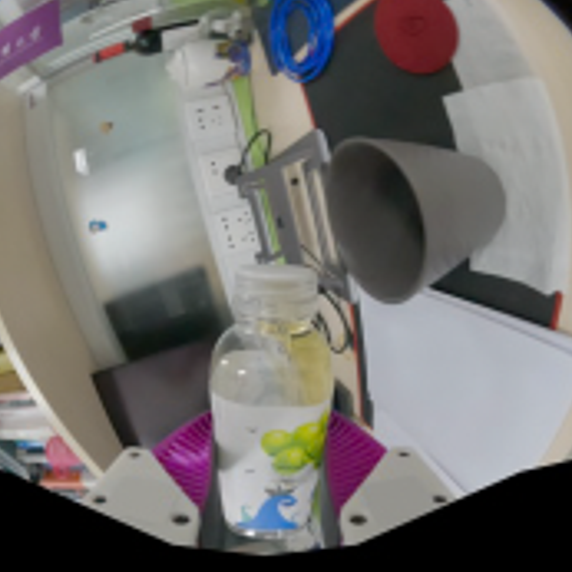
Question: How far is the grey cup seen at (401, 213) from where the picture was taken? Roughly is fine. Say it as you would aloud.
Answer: eighteen centimetres

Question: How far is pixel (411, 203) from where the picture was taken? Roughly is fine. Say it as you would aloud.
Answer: eighteen centimetres

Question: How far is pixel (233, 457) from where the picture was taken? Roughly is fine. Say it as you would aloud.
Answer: ten centimetres

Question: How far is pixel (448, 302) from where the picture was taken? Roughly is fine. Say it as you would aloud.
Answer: twenty-two centimetres

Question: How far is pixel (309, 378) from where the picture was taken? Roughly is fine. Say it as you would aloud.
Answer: ten centimetres

